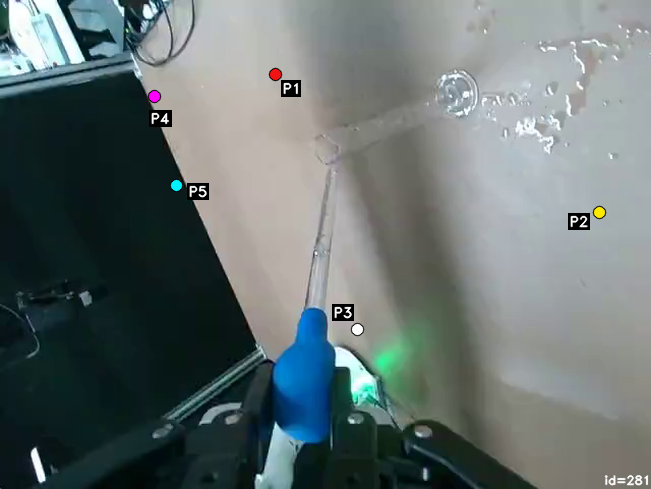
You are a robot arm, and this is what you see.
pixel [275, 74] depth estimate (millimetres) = 768
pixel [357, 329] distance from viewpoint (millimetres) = 959
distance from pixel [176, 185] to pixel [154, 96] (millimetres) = 300
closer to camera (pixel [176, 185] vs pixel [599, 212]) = pixel [599, 212]
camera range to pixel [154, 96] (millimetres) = 1269
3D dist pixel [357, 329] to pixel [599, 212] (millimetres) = 615
